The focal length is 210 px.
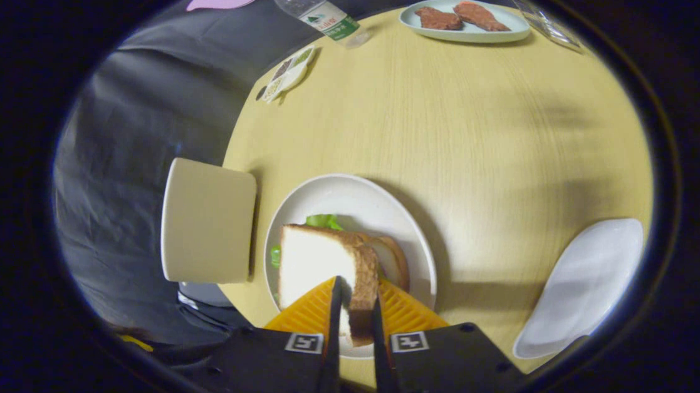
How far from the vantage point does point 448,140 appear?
0.525ft

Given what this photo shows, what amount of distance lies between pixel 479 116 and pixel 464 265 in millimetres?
147

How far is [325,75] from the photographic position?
0.305 meters

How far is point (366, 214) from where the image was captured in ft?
0.609

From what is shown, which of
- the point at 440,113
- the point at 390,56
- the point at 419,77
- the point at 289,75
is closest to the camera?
the point at 440,113

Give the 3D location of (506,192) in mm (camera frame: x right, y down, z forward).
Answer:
(119, -5, 124)

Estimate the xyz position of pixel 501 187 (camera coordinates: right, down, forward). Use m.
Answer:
(0.115, -0.009, 0.127)

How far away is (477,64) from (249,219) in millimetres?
422

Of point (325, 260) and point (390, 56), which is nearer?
point (325, 260)

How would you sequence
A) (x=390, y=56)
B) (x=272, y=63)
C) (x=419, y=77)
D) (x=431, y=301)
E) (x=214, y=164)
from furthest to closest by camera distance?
(x=214, y=164), (x=272, y=63), (x=390, y=56), (x=419, y=77), (x=431, y=301)

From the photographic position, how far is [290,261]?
169mm

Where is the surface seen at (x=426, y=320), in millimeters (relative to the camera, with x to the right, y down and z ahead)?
(37, 70, 78)

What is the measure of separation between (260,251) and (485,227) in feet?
1.080

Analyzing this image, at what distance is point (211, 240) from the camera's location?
26.8 centimetres

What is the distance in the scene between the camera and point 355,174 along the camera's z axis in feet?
0.713

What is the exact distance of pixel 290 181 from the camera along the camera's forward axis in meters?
0.291

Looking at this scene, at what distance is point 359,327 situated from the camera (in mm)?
94

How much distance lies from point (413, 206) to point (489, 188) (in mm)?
67

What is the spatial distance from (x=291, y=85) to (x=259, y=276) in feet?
1.391

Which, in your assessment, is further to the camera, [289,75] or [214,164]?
[214,164]

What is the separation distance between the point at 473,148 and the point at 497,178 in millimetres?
36

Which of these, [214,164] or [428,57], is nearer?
[428,57]

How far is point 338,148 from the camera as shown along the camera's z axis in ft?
0.789
